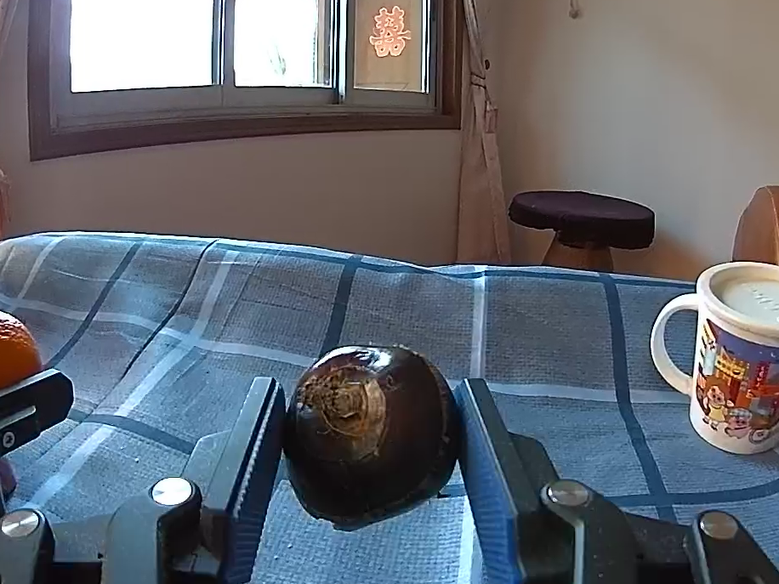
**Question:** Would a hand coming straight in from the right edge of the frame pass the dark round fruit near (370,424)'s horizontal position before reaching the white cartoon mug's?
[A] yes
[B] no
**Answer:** B

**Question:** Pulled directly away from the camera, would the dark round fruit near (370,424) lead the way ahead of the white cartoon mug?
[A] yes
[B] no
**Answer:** B

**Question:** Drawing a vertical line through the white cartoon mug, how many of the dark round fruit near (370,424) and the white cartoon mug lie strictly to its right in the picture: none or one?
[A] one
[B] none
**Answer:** B

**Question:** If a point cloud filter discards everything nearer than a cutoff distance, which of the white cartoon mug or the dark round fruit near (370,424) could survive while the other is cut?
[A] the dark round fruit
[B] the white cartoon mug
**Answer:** B

